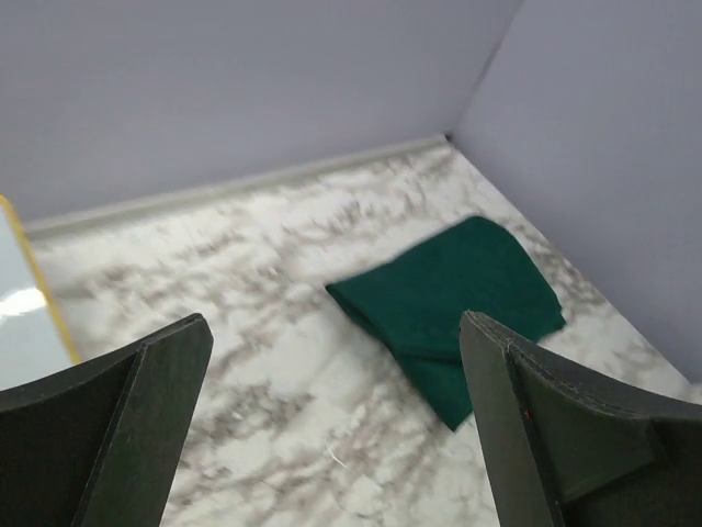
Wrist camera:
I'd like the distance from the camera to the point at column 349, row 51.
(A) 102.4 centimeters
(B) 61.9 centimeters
B
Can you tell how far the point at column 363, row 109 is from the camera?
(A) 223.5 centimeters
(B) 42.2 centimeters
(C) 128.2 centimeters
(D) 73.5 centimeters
D
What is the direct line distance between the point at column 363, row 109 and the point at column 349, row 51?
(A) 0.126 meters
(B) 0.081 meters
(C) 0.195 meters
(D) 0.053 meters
A
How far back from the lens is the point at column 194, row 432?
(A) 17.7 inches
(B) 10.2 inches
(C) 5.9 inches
A
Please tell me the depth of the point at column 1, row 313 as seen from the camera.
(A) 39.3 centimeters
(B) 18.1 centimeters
A
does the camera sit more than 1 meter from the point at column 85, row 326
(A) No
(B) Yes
A
